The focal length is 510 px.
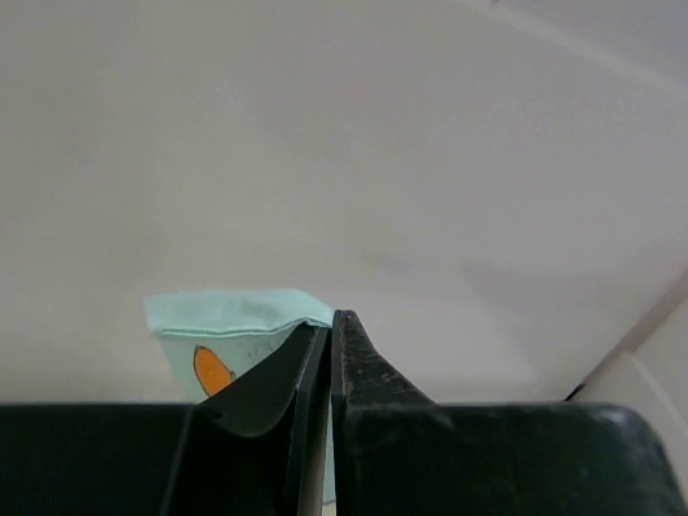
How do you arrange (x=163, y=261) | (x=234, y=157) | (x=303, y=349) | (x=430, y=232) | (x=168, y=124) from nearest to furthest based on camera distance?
(x=303, y=349)
(x=168, y=124)
(x=234, y=157)
(x=163, y=261)
(x=430, y=232)

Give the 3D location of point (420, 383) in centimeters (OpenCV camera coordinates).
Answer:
(11.9, 19.4, 78.1)

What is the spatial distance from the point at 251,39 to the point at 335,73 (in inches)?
2.82

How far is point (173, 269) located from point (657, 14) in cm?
51.7

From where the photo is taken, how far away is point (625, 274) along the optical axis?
2.359 feet

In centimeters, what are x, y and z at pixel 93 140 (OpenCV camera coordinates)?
(-19.6, -9.2, 39.8)

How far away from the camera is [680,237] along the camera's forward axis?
693 mm

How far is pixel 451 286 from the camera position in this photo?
0.637 meters

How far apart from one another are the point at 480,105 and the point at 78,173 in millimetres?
355

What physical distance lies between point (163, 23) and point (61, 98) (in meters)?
0.095

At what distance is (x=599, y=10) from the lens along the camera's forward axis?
44.0 cm

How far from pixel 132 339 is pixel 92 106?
27.7cm

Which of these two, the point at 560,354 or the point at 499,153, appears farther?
the point at 560,354

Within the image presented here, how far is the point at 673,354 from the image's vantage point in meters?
0.809

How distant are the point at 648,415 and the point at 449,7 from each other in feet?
2.510

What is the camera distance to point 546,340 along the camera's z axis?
0.789 m

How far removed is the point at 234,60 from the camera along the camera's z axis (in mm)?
383

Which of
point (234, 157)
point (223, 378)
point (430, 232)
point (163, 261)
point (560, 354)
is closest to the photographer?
point (223, 378)

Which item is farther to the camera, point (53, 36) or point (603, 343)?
point (603, 343)

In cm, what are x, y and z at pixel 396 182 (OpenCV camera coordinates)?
(5.2, -7.4, 50.2)

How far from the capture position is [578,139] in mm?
524

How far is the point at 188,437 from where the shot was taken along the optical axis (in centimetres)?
3.8
